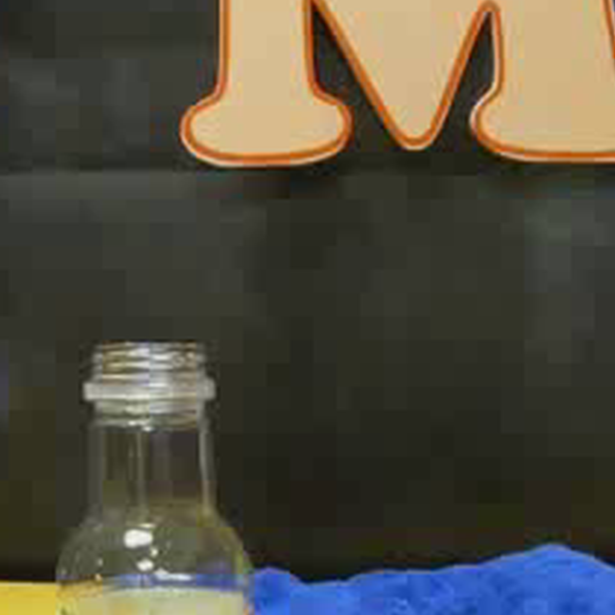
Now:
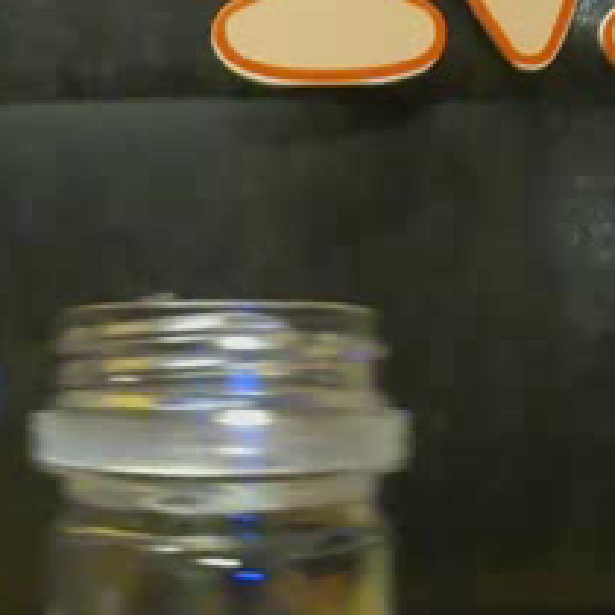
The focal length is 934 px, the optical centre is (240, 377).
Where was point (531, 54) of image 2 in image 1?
[416, 137]
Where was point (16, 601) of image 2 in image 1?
[35, 550]
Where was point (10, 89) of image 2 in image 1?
[35, 161]
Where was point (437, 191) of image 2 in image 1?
[346, 238]
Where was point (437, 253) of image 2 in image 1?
[343, 285]
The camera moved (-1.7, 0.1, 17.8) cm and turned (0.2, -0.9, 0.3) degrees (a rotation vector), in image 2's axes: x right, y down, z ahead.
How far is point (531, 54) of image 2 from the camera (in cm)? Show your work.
In image 1: (416, 137)
Lens distortion: too large to triangulate
Depth by eye ≈ 42.8 cm
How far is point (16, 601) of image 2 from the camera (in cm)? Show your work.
In image 1: (35, 550)
Lens distortion: too large to triangulate
Depth by eye ≈ 50.1 cm
